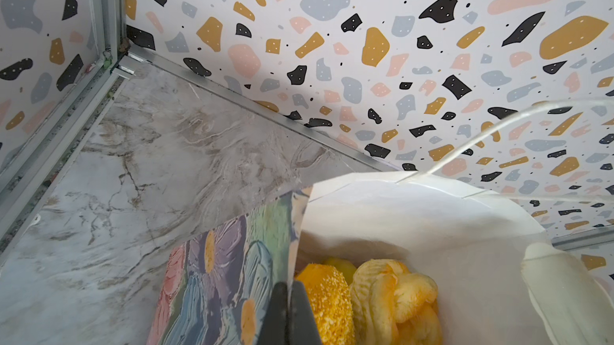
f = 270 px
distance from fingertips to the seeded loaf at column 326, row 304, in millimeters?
107

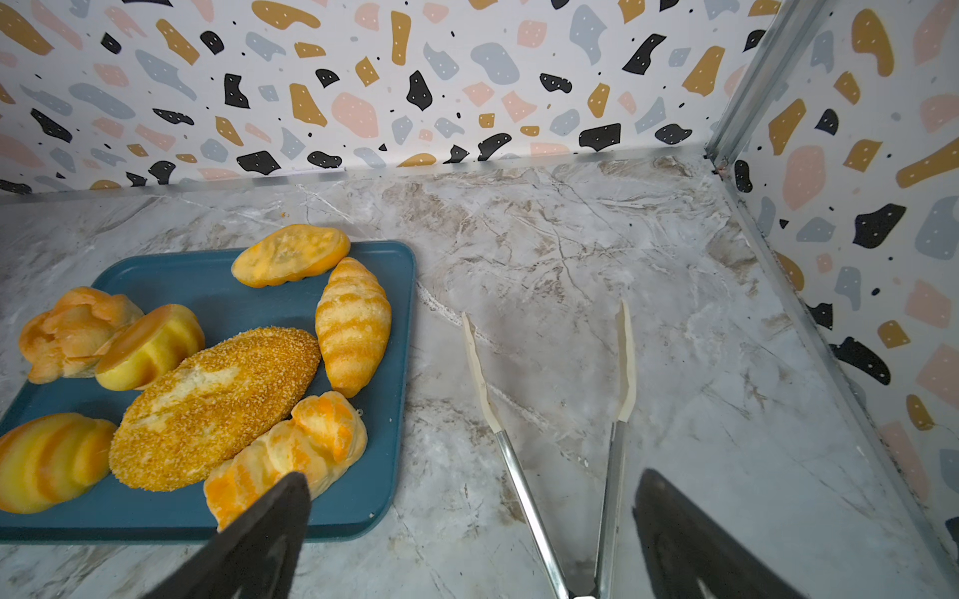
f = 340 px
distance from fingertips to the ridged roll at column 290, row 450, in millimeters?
204

